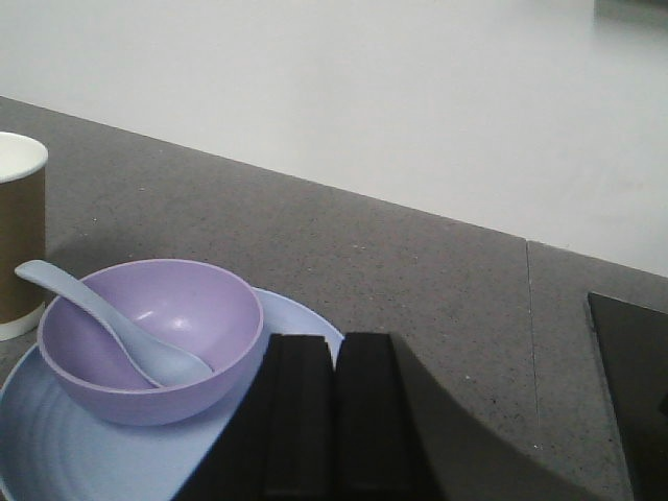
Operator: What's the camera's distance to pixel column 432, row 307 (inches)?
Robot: 19.4in
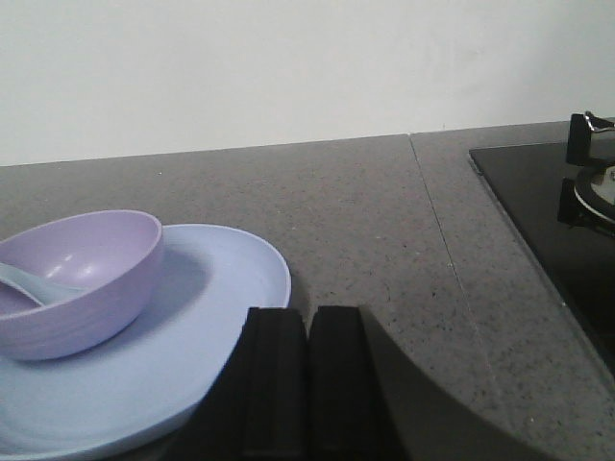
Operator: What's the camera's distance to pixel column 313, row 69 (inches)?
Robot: 25.0in
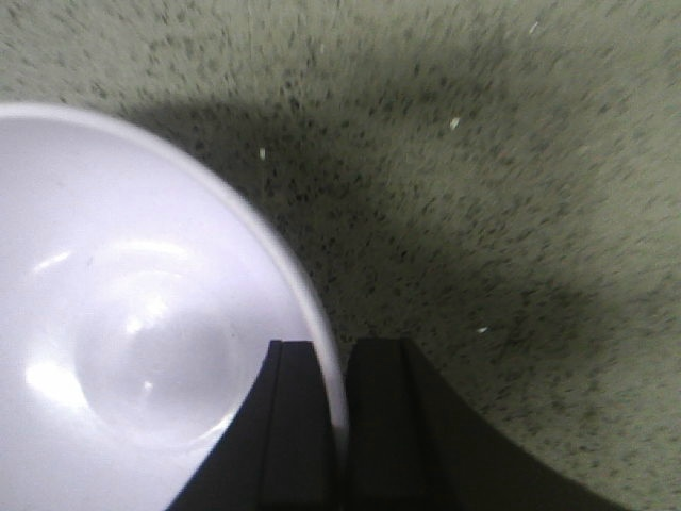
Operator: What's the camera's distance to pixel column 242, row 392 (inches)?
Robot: 6.0in
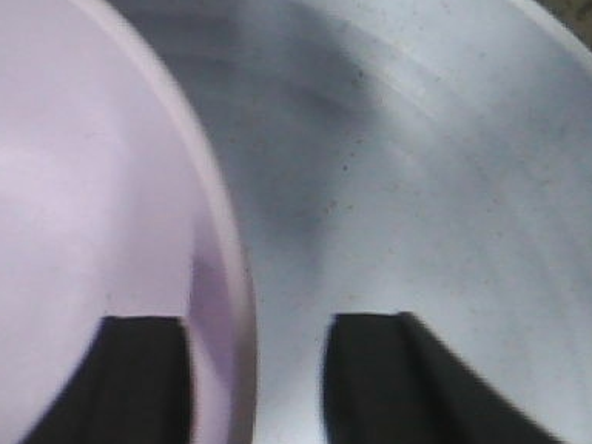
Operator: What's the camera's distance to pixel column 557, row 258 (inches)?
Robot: 5.8in
